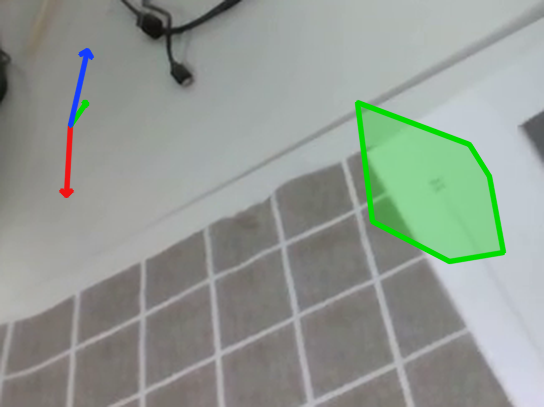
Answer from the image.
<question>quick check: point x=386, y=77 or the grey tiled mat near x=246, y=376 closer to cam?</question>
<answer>The grey tiled mat near x=246, y=376</answer>
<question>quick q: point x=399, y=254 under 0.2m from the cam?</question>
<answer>No</answer>
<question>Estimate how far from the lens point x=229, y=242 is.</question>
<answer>Approximately 0.525m</answer>
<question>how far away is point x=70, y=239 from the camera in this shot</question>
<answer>Approximately 0.604m</answer>
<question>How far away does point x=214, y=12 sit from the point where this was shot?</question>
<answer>Approximately 0.687m</answer>
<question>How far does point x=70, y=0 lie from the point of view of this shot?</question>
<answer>Approximately 0.842m</answer>
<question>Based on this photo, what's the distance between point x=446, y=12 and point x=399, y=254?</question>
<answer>Approximately 0.171m</answer>
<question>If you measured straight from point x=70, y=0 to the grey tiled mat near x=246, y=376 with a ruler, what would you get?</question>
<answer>Approximately 0.480m</answer>
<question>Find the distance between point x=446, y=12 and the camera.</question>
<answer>Approximately 0.548m</answer>
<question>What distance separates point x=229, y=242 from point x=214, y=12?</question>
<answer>Approximately 0.222m</answer>
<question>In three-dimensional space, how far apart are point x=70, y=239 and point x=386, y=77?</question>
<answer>Approximately 0.210m</answer>
